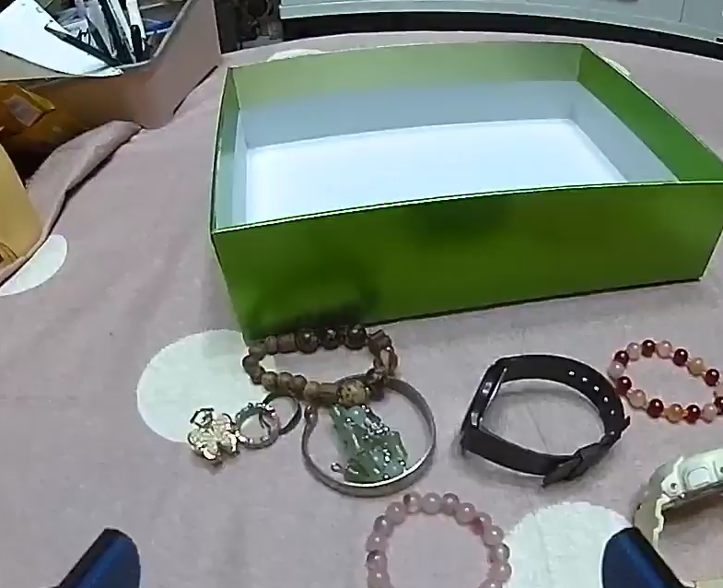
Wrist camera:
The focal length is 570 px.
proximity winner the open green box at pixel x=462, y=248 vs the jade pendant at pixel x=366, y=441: The jade pendant
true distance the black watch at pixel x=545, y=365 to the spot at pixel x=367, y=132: 26 centimeters
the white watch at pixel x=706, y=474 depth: 18 centimeters
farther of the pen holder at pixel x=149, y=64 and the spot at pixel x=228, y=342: The pen holder at pixel x=149, y=64
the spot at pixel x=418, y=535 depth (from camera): 21 centimeters
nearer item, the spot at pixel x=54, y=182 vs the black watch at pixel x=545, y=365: The black watch at pixel x=545, y=365
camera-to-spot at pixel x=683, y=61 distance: 58 centimeters
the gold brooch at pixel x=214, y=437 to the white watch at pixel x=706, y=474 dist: 20 centimeters
